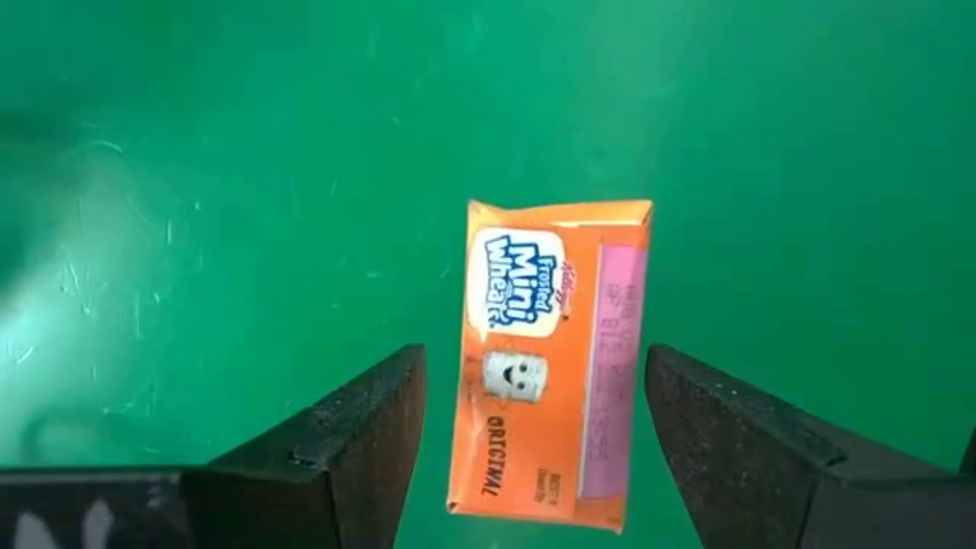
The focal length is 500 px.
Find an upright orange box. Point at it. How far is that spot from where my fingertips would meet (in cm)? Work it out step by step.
Where the fingertips would meet: pixel (537, 365), depth ≈ 11.0 cm
Upright orange box: pixel (552, 366), depth ≈ 10.8 cm
Forward = object depth − fingertip depth = 10.8 − 11.0 = -0.2 cm
Right of the fingertips ≈ 0.3 cm
Down from the fingertips ≈ 0.0 cm
Total distance = √(forward² + right² + down²) = √((-0.2)² + 0.3² + 0.0²) = 0.4 cm
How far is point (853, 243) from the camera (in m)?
0.219
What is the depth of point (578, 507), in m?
0.108
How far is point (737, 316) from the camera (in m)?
0.225
